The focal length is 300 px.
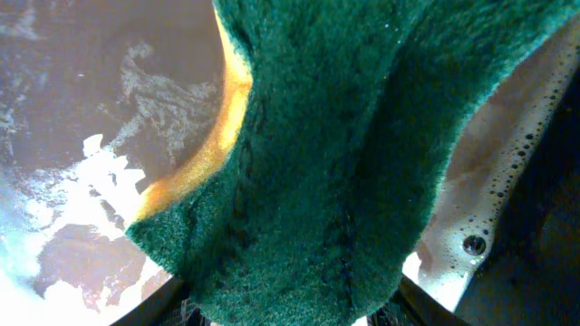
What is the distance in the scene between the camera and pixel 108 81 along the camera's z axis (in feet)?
0.277

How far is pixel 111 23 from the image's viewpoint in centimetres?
7.8

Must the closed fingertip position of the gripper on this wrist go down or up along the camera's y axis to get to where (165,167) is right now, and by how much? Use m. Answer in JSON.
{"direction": "up", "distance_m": 0.033}

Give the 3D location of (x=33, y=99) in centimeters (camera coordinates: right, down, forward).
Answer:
(-7.8, -2.0, 8.8)

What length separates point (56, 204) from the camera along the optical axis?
102 mm

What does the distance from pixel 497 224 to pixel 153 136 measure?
110 mm

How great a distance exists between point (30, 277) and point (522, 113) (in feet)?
0.594

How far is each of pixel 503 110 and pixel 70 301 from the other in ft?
0.560

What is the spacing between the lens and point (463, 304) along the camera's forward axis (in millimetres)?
100

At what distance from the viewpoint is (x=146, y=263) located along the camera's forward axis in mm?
111

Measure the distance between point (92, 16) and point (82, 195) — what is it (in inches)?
2.29

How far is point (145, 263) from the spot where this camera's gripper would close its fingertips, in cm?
5.6

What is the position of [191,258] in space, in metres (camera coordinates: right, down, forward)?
(-0.026, 0.025, 0.078)

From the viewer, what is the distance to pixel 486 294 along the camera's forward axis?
3.73 inches

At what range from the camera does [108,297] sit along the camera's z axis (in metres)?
0.119

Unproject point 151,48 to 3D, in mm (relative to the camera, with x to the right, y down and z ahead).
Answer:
(-38, -32, 80)

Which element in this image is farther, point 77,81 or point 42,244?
point 42,244

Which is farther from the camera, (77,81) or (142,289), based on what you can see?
(142,289)

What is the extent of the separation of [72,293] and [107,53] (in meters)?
0.100

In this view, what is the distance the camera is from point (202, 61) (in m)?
0.080

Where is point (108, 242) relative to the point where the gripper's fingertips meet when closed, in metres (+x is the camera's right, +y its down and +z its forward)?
(-0.067, -0.005, 0.012)

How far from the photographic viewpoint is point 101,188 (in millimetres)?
99

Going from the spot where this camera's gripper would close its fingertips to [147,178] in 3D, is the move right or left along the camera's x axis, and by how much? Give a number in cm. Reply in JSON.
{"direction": "left", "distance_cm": 4.6}

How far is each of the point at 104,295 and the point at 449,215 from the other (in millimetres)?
134

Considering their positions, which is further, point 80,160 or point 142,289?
point 142,289
